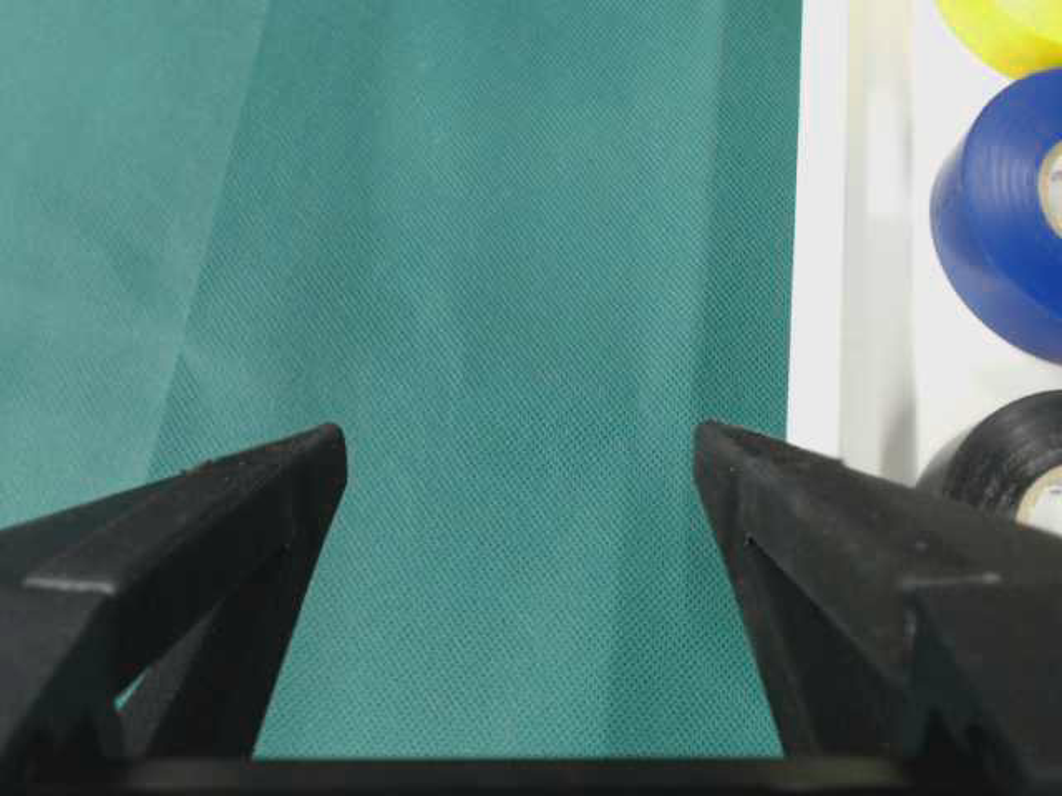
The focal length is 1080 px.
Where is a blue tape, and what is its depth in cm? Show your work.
Location: (998, 241)
Endpoints: (996, 97), (996, 332)
Apparent size = 332 - 97 = 235 px
Physical size ≈ 5.7 cm
Distance from the camera = focal length · physical size / apparent size = 1080 · 5.7 / 235 = 26.2 cm
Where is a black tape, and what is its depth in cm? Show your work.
Location: (986, 471)
Endpoints: (976, 426), (1035, 480)
Apparent size = √((1035 - 976)² + (480 - 426)²) = 80 px
Physical size ≈ 1.6 cm
Distance from the camera = focal length · physical size / apparent size = 1080 · 1.6 / 80 = 21.6 cm
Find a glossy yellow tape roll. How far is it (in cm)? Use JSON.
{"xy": [1016, 33], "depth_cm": 27.6}
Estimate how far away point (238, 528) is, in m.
0.116
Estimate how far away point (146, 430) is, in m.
0.247
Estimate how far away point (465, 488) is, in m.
0.247
